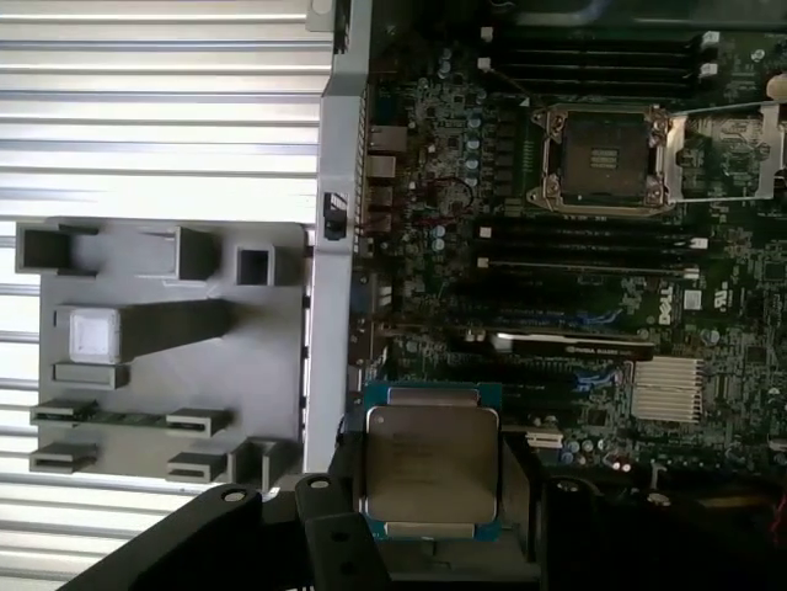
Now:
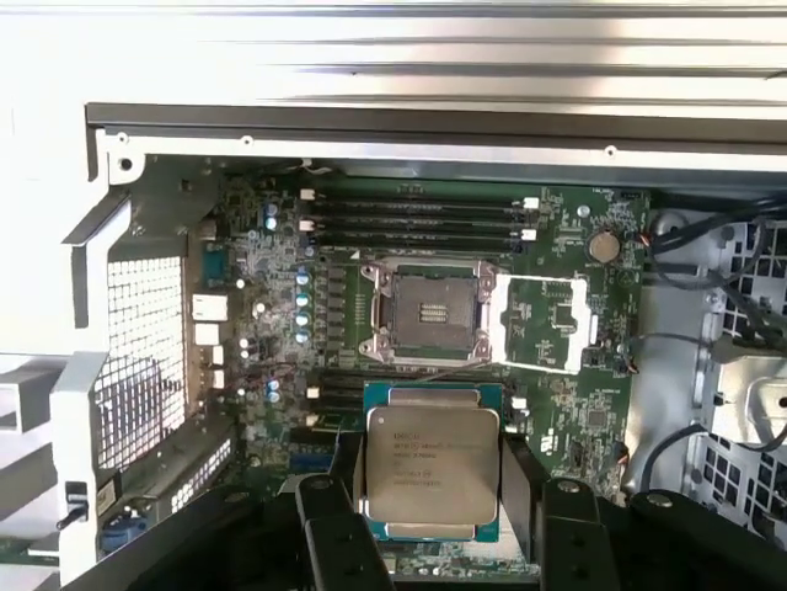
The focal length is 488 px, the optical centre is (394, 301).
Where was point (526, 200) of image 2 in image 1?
[707, 34]
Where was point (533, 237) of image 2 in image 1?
[713, 70]
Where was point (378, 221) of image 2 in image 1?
[548, 67]
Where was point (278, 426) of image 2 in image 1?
[437, 281]
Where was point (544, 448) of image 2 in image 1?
[717, 304]
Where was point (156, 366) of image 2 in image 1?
hidden
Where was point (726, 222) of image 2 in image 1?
out of view
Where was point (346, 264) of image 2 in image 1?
[515, 111]
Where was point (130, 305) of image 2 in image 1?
hidden
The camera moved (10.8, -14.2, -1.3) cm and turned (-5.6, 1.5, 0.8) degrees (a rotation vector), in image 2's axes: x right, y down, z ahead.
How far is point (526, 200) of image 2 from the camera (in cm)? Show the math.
Same point in image 1: (707, 34)
Lens distortion: small
Corrected for the turn = (707, 34) rotated by (5.6, -1.5, -0.8) degrees = (703, -31)
Shift in y = -31 - 200 = -231 px
Pixels from centre = -31 - 301 = -332 px
Depth = (focal length × move down - pixels from centre × move ahead) / shift = (488 × (-14.2) - (-332) × (-1.3)) / (-231) = (-6929.6 - 431.6) / (-231) = -7361.2 / (-231) = 31.9 cm
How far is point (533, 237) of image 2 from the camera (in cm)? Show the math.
Same point in image 1: (713, 70)
Lens distortion: small
Corrected for the turn = (713, 70) rotated by (5.6, -1.5, -0.8) degrees = (708, 9)
Shift in y = 9 - 237 = -228 px
Pixels from centre = 9 - 301 = -292 px
Depth = (focal length × move down - pixels from centre × move ahead) / shift = (488 × (-14.2) - (-292) × (-1.3)) / (-228) = (-6929.6 - 379.6) / (-228) = -7309.2 / (-228) = 32.1 cm
